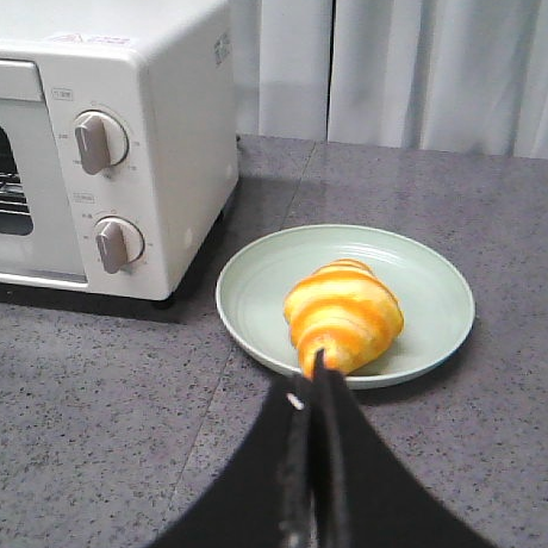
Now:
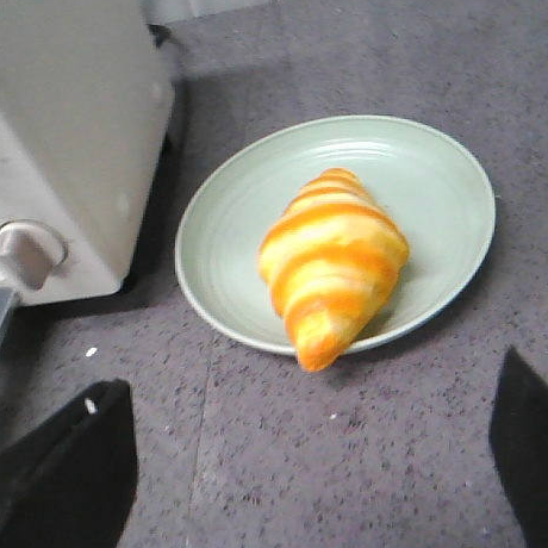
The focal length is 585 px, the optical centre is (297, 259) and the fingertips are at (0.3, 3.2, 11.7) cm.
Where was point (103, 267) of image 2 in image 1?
[163, 274]
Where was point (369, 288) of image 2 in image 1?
[369, 338]
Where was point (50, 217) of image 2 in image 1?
[144, 220]
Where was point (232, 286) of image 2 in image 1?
[253, 323]
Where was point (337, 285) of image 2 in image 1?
[346, 326]
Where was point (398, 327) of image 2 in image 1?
[382, 381]
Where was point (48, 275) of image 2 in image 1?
[120, 267]
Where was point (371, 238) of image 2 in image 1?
[378, 302]
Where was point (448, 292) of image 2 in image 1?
[426, 364]
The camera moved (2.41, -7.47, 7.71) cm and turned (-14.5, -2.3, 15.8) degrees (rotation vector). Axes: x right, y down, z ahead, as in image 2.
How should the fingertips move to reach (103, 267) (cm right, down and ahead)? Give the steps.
Match in image 1: (163, 274)
Lens distortion: small
Without the rotation = (163, 274) rotated by (14.5, 2.3, -15.8) degrees = (174, 160)
Shift in y = 160 − 267 = -107 px
Pixels from centre = 160 − 259 = -99 px
Depth = (focal length × move down − pixels from centre × move ahead) ÷ shift = (585 × (-7.47) − (-99) × 7.71) ÷ (-107) = (-4369.95 − (-763.29)) ÷ (-107) = -3606.66 ÷ (-107) = 33.7 cm
Right of the camera = (x − centre x) × depth ÷ focal length = (103 − 297) × 33.7 ÷ 585 = -11.2 cm
Down from the camera = (y − centre y) × depth ÷ focal length = (267 − 259) × 33.7 ÷ 585 = 0.5 cm
Offset = (right, down, depth) − fingertips = (-11.2, 0.5, 33.7) − (0.3, 3.2, 11.7) = (-11.5, -2.7, 22.0) cm
Would closing now pinch that exact spot? no
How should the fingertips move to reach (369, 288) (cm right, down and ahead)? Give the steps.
Match in image 1: (369, 338)
Lens distortion: small
Without the rotation = (369, 338) rotated by (14.5, 2.3, -15.8) degrees = (392, 165)
Shift in y = 165 − 288 = -123 px
Pixels from centre = 165 − 259 = -94 px
Depth = (focal length × move down − pixels from centre × move ahead) ÷ shift = (585 × (-7.47) − (-94) × 7.71) ÷ (-123) = (-4369.95 − (-724.74)) ÷ (-123) = -3645.21 ÷ (-123) = 29.6 cm
Right of the camera = (x − centre x) × depth ÷ focal length = (369 − 297) × 29.6 ÷ 585 = 3.6 cm
Down from the camera = (y − centre y) × depth ÷ focal length = (288 − 259) × 29.6 ÷ 585 = 1.5 cm
Offset = (right, down, depth) − fingertips = (3.6, 1.5, 29.6) − (0.3, 3.2, 11.7) = (3.3, -1.7, 17.9) cm
Would closing now pinch that exact spot? no
